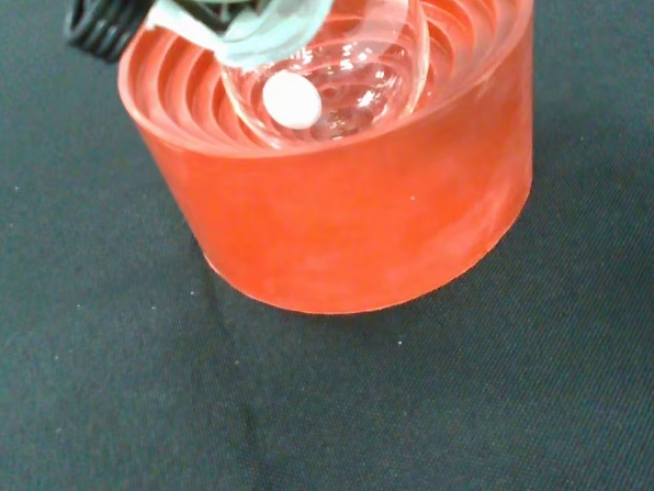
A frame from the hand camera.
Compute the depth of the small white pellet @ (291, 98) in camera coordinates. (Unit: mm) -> About 142 mm from the camera.
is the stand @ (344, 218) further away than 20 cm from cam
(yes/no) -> no
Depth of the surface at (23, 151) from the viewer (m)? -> 0.230 m.
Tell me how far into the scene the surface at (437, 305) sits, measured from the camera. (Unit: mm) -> Approximately 156 mm.
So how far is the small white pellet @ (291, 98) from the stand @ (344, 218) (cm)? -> About 2.9 cm, straight-line.
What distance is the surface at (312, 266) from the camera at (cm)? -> It's roughly 14.7 cm from the lens.
